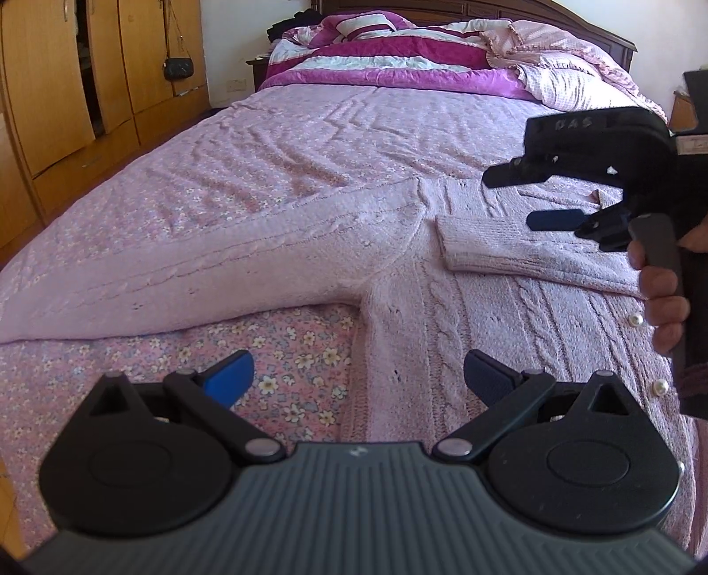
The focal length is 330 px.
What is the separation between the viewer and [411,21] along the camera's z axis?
1.565 meters

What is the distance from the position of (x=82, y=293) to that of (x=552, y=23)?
7.903 feet

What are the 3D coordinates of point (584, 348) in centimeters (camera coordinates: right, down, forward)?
(16.6, 5.7, 19.7)

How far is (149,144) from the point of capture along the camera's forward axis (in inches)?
69.74

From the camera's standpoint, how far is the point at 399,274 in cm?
25.1

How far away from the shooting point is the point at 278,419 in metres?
0.168

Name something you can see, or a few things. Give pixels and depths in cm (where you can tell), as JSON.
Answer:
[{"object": "pale pink cable-knit cardigan", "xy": [464, 305]}, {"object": "pink floral sheet", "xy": [287, 146], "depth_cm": 51.9}, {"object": "small black bag", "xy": [178, 68], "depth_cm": 173.8}]

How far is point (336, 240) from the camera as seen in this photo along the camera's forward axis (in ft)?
0.942

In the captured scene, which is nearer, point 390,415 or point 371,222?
point 390,415

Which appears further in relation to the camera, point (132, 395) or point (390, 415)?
point (390, 415)

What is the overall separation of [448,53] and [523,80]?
1.709 feet

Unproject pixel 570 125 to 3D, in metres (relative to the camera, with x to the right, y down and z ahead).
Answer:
(0.114, -0.079, 0.139)

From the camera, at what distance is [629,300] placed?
0.744 feet

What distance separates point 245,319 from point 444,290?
0.481 ft

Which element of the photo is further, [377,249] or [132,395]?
[377,249]

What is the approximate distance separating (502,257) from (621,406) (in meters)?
0.212

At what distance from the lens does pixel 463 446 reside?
0.060m

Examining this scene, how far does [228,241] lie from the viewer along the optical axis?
0.297 metres
